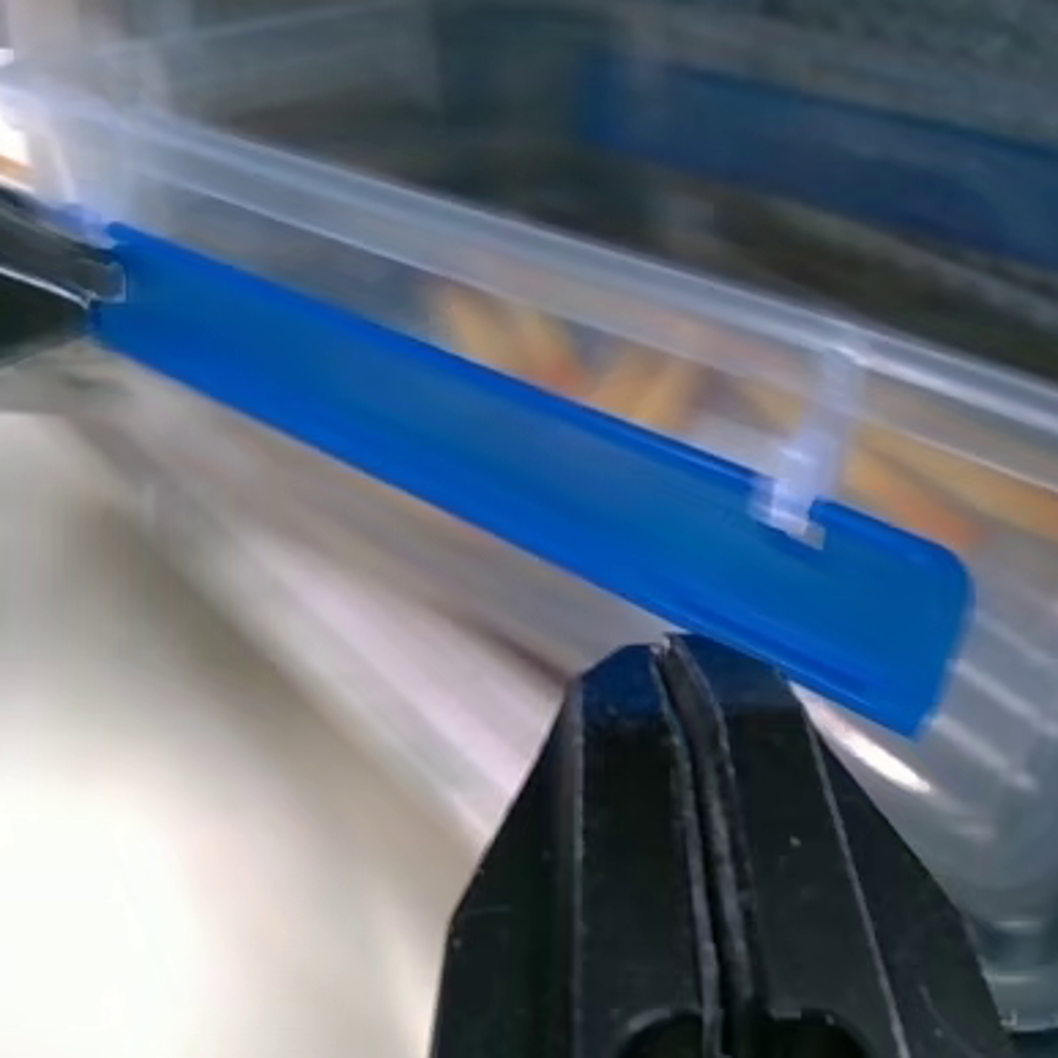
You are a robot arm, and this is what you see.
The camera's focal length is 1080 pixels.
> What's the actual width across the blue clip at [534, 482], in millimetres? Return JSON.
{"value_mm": 17}
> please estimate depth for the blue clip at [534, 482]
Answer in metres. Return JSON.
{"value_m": 0.120}
